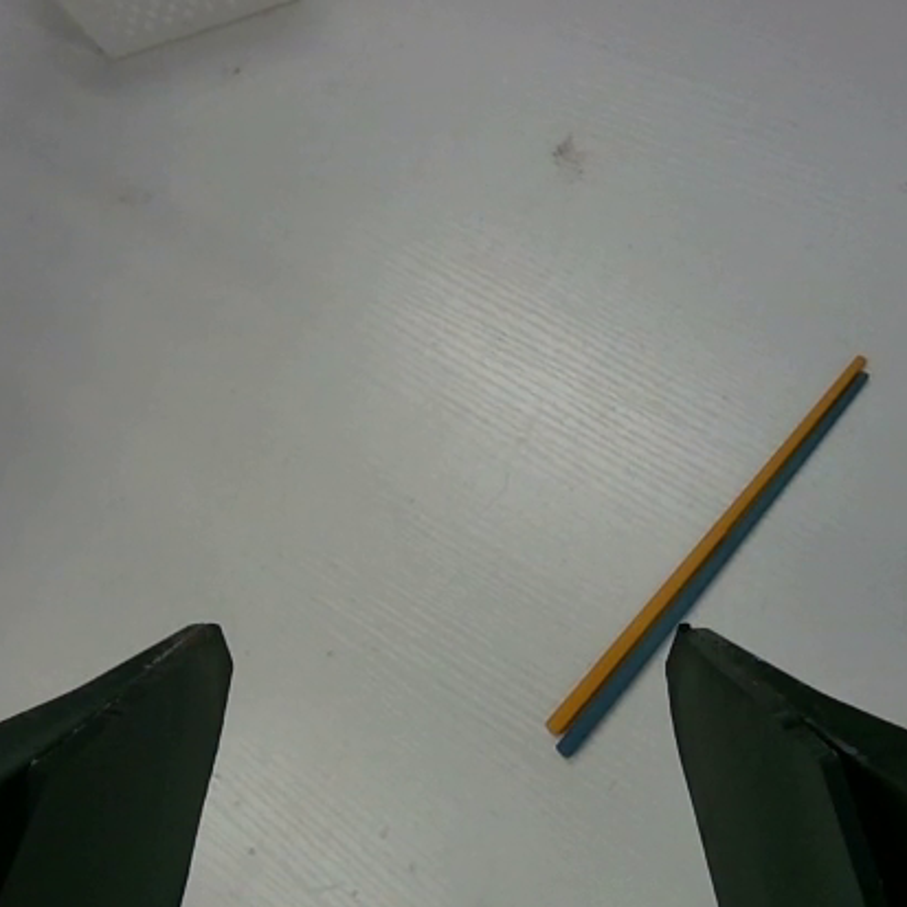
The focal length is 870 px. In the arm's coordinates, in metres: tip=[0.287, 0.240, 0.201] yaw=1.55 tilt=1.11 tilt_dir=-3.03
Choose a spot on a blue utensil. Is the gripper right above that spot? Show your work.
Blue utensil: at (725, 554)
Spot straight below the gripper: (589, 694)
Gap right in the picture ≈ 0.054 m
Gap up in the picture ≈ 0.052 m
Picture right, in the arm's axes = (cos(yaw), sin(yaw)) = (cos(1.55), sin(1.55)) = (0.021, 1.000)
Picture up, in the arm's axes = (-sin(yaw), cos(yaw)) = (-1.000, 0.021)
Move = gap right · picture right + gap up · picture up = 0.054 · (0.021, 1.000) + 0.052 · (-1.000, 0.021) = (-0.051, 0.055) m
Goal = tip + move = (0.287, 0.240) + (-0.051, 0.055) = (0.236, 0.295) m
Length of the move = √((-0.051)² + 0.055²) = 0.075 m
Lined up (within 0.02 m)? 0.075 ≥ 0.02, so no
